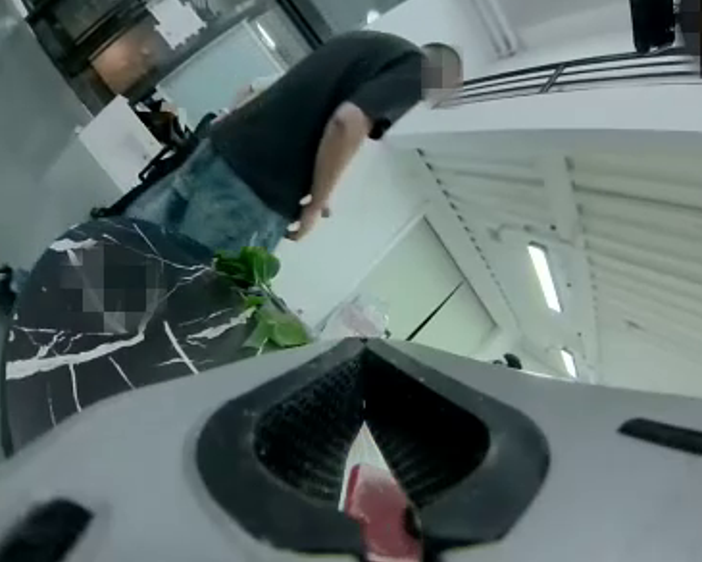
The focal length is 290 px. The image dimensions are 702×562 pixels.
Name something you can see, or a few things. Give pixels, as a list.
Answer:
- meat (381,518)

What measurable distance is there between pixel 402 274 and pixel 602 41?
3.821m

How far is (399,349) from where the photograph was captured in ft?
0.345

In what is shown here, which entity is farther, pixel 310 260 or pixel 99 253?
pixel 310 260

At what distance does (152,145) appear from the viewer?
192.7cm

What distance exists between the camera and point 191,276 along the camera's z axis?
0.449 m

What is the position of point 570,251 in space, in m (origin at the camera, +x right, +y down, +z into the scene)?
(2.119, -0.180, 2.431)

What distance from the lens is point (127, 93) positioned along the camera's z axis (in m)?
2.183

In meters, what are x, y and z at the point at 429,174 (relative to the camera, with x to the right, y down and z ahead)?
(1.033, -1.352, 3.494)

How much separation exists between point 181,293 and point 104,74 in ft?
11.508

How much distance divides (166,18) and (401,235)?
12.524 ft

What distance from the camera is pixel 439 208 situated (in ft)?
12.440

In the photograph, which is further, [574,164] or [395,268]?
[395,268]

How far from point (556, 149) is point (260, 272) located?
6.236ft

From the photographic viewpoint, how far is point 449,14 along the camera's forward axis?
263.1 centimetres

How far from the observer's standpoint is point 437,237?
13.480ft

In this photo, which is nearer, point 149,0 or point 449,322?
point 149,0

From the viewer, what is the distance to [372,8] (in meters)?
2.617
